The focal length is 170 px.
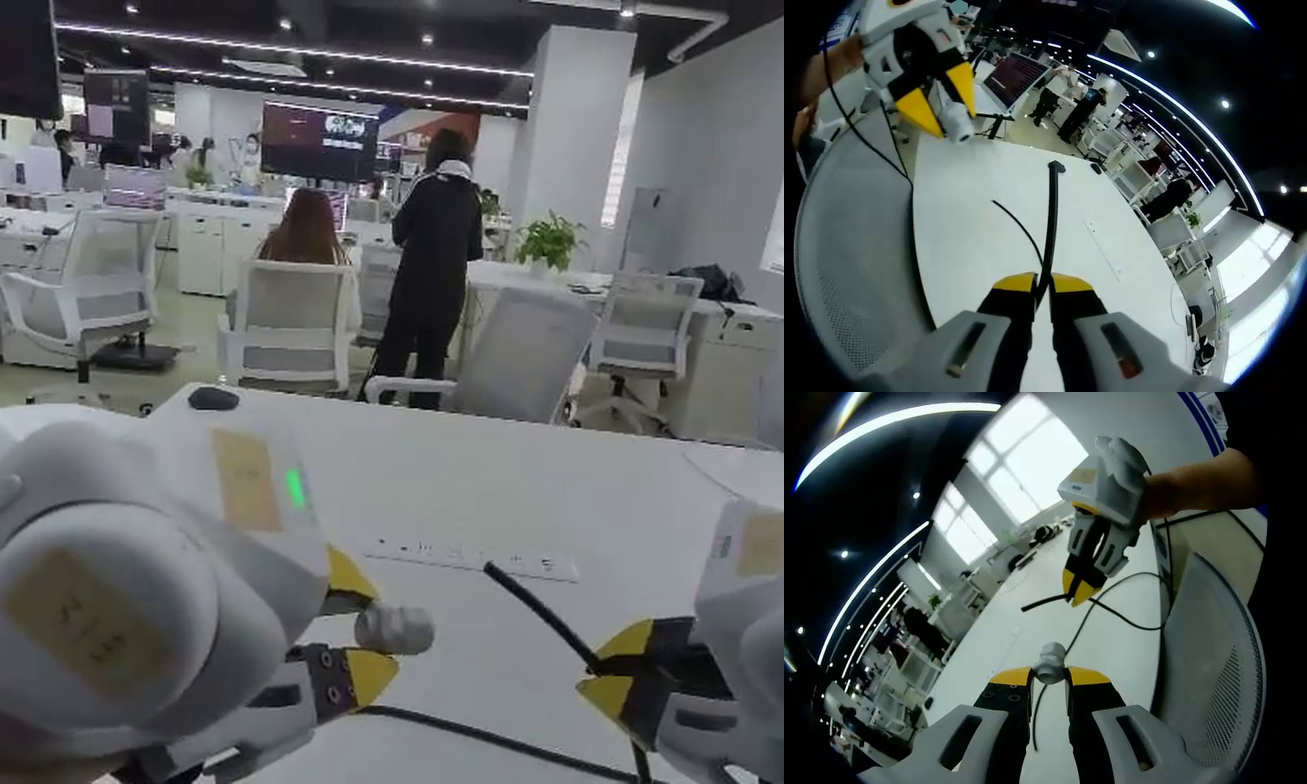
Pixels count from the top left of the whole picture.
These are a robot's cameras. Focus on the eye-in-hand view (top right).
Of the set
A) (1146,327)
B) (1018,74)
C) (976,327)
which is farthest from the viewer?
(1018,74)

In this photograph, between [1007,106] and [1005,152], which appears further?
[1005,152]

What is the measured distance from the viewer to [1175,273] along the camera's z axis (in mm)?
2418

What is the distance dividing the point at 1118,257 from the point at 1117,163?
5045mm

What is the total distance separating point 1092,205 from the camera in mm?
794

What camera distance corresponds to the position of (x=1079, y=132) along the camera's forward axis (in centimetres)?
390.4

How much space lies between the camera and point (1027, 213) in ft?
1.73

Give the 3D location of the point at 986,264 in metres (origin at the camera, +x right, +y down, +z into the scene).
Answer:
(-0.130, 0.148, 0.347)

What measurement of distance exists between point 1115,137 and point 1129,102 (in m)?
3.64

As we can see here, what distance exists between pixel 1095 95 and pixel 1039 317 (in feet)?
12.94

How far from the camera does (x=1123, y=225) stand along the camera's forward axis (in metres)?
0.85

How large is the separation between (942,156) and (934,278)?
38.5cm

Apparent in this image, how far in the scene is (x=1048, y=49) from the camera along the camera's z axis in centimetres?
446.1

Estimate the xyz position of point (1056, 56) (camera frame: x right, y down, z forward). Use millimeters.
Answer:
(418, -5153, 4686)

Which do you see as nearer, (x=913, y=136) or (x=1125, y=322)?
(x=1125, y=322)

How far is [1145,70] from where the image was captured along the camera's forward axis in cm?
303.6

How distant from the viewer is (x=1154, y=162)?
6.967 ft

